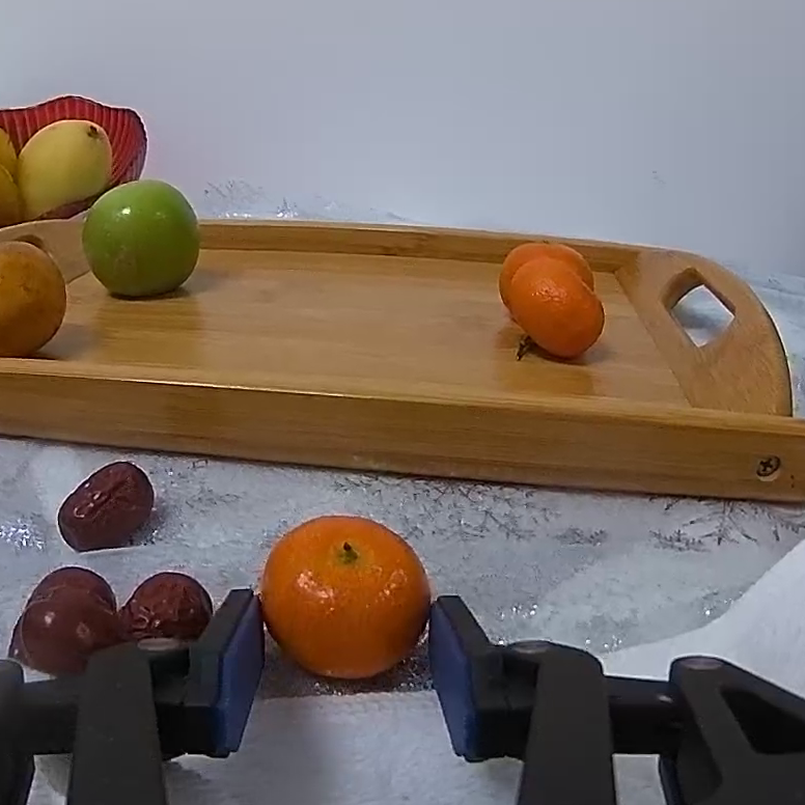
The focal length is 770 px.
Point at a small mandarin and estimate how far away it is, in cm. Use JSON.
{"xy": [347, 598], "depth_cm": 13.2}
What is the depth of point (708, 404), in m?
0.25
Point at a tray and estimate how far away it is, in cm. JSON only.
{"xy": [313, 426], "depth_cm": 23.0}
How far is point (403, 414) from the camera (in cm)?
22.2
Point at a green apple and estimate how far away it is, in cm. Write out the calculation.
Pixel: (139, 237)
Opposite edges: (84, 253), (198, 226)
Size in pixels = √((198 - 84)² + (253 - 226)²) = 117 px
Physical size ≈ 5.8 cm
Distance = focal length · physical size / size in pixels = 770 · 5.8 / 117 = 38.2 cm
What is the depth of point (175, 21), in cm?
72.8
